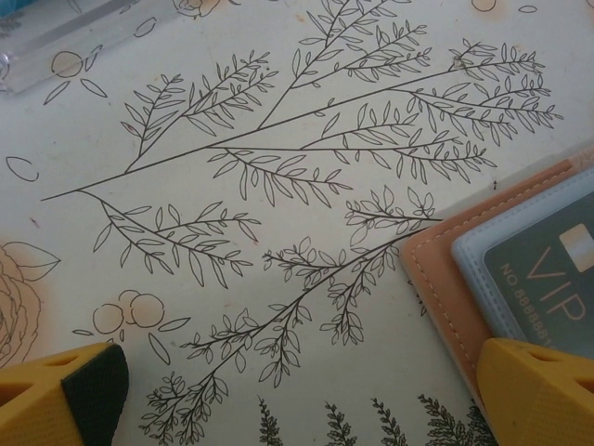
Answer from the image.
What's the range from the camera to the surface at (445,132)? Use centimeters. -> around 11.1 centimeters
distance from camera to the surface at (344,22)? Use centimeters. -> around 11.5 centimeters
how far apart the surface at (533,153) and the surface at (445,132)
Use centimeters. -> around 2.8 centimeters
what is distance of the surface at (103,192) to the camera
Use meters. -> around 0.104 meters
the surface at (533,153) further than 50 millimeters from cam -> yes
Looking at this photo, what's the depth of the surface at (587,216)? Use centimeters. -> around 9.8 centimeters
